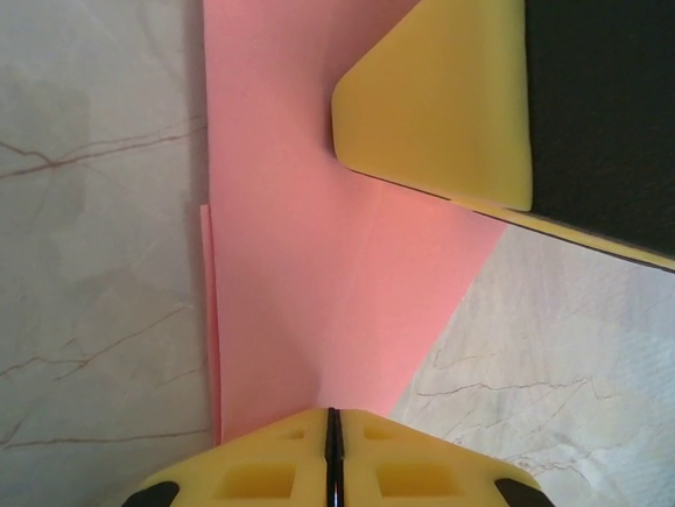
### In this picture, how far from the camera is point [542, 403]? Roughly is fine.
approximately 0.16m

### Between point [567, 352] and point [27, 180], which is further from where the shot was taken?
point [567, 352]

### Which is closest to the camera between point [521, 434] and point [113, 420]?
point [113, 420]

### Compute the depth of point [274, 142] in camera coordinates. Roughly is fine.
approximately 0.08m

